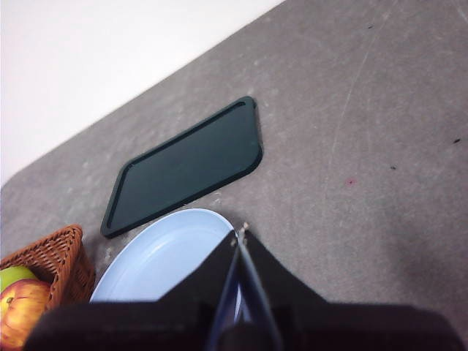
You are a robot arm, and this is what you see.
Query: To tow the plate located at 161,259 closer to the centre of the photo, which side of it should the rope be tied to, right or left?
[a] right
[b] left
Result: [a] right
Query: After a quarter turn to the right, which edge would the plate located at 161,259 be closer to, the top or bottom?
[a] top
[b] bottom
Result: [a] top
